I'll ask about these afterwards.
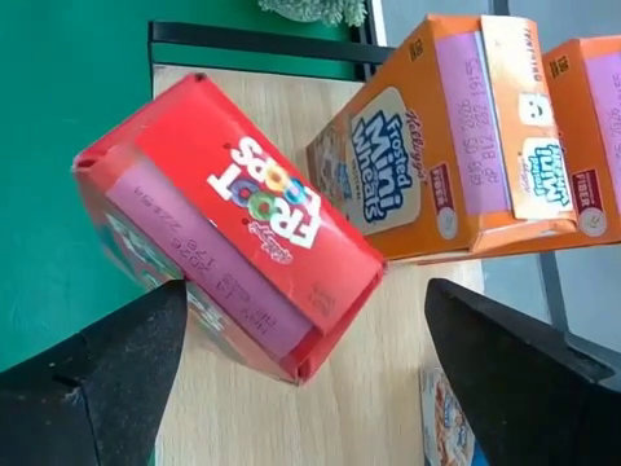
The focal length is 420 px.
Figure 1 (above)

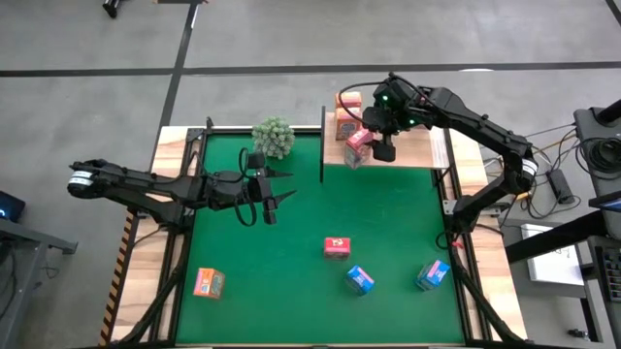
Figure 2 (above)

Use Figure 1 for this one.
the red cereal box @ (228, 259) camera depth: 100 mm
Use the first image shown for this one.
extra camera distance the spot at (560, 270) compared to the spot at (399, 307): 1273 mm
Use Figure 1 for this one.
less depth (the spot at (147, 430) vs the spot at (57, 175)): the spot at (147, 430)
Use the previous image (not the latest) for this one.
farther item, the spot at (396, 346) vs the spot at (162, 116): the spot at (396, 346)
